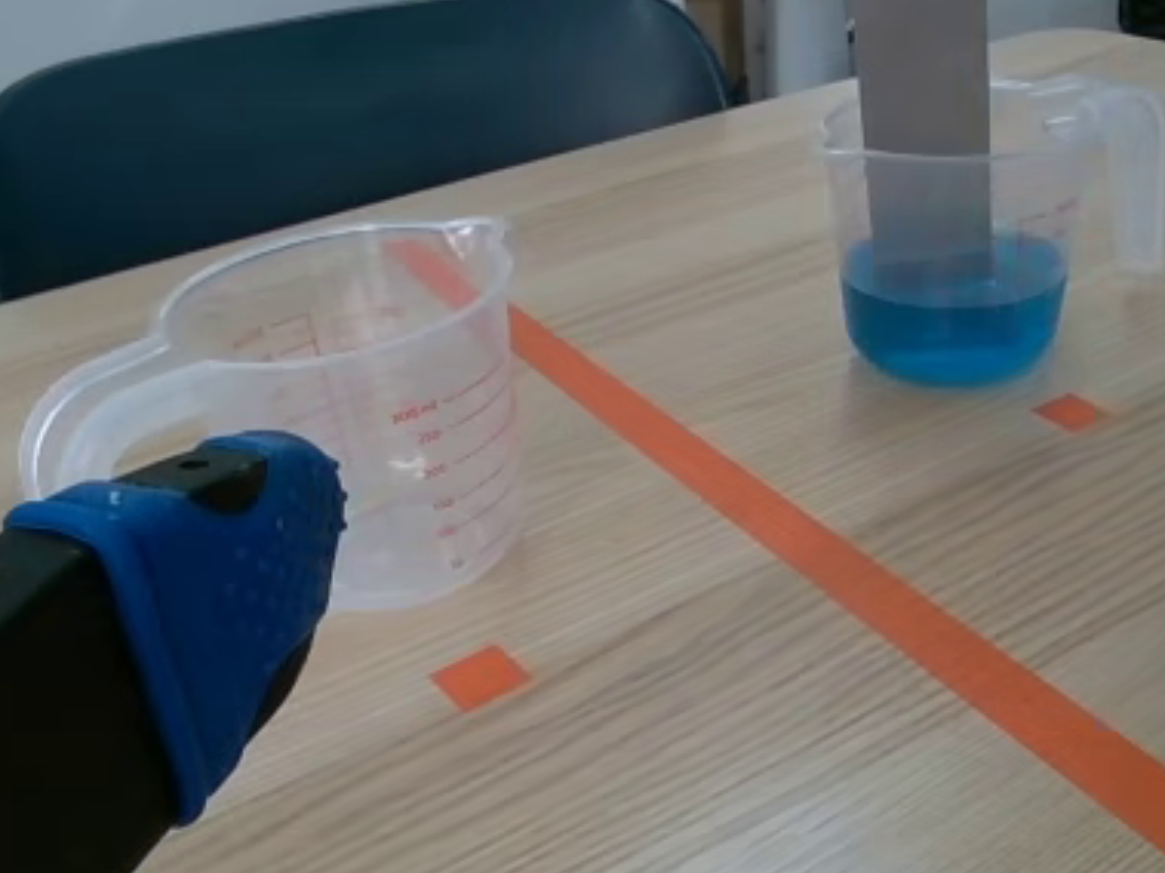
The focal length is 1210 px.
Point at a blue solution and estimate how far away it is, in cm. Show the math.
Location: (957, 318)
Opposite edges: (848, 319), (1063, 306)
Size in the image = √((1063 − 848)² + (319 − 306)²) = 215 px
Real size ≈ 7.4 cm
Depth = focal length × real size / size in the image = 1210 × 7.4 / 215 = 41.6 cm
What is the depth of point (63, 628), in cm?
7.7
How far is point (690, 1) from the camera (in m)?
2.668
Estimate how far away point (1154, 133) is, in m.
0.434
